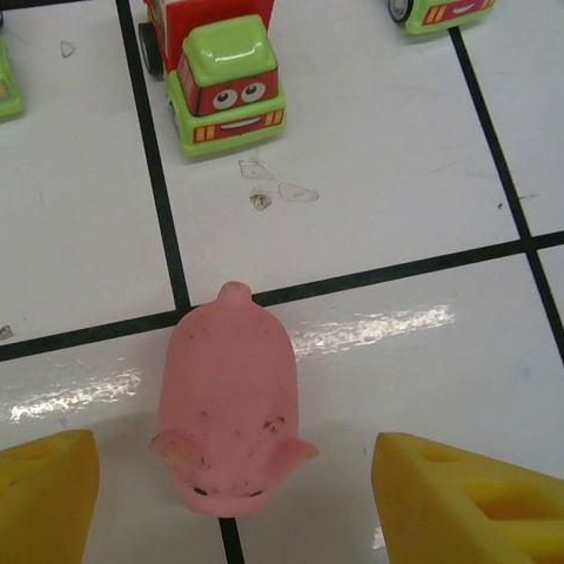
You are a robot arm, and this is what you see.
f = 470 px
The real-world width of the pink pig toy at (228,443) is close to 3.4 centimetres.
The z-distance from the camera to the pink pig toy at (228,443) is 9.1 centimetres.
